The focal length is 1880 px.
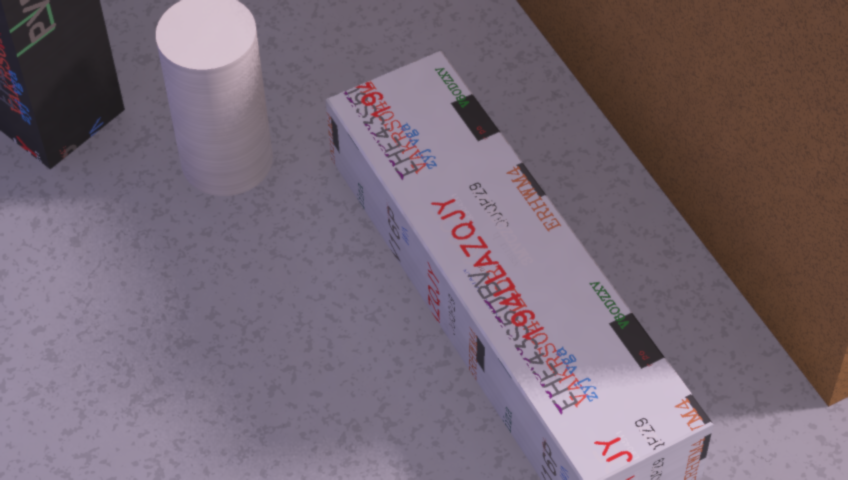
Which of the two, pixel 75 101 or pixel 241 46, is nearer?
pixel 241 46

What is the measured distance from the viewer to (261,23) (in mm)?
738

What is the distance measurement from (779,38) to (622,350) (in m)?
0.114

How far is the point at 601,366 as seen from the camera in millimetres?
603

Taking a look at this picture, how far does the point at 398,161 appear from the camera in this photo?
652 millimetres

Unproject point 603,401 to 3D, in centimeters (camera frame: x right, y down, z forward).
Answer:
(5.7, 5.1, 59.5)

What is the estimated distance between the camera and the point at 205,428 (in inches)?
24.93

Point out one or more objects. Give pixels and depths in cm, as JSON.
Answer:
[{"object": "box", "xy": [512, 283], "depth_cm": 62.2}]

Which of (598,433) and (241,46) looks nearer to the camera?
(598,433)

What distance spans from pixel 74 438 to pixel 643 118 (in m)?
0.230

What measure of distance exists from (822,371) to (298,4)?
0.840ft

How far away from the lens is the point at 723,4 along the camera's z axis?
0.585 metres

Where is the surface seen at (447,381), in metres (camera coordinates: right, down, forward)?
(0.008, 0.048, 0.642)

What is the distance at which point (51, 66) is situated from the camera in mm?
663

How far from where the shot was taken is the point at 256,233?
26.75 inches

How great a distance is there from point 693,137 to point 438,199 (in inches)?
3.54

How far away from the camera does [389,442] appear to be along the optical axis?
62.9 centimetres

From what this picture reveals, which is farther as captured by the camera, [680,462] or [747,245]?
[747,245]
